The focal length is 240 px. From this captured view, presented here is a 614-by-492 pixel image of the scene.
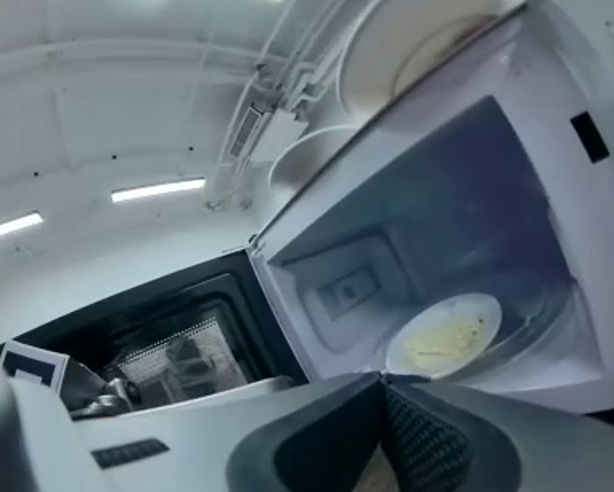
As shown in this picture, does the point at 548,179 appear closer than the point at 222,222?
Yes

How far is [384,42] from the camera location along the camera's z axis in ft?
0.302

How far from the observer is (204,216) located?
171.31 inches

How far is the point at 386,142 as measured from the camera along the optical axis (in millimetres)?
140

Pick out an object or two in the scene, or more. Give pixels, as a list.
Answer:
- white ceiling (106, 87)

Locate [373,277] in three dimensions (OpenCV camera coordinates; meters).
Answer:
(0.118, 0.057, 0.424)

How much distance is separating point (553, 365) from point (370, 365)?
0.734 ft

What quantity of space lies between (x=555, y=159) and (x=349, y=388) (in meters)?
0.137

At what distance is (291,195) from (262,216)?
14.147 ft

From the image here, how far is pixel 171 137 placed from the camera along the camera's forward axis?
2.957 metres

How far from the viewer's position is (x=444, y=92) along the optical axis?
0.341 feet

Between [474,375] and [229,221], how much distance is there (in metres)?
4.652

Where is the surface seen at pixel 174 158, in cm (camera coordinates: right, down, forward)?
(-189.2, -119.5, 332.0)

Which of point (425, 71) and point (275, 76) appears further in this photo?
point (275, 76)

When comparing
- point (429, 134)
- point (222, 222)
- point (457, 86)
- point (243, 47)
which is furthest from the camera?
point (222, 222)

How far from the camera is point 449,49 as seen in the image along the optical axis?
0.092 m

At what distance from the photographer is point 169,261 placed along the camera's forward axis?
386.7cm

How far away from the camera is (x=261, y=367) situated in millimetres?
269
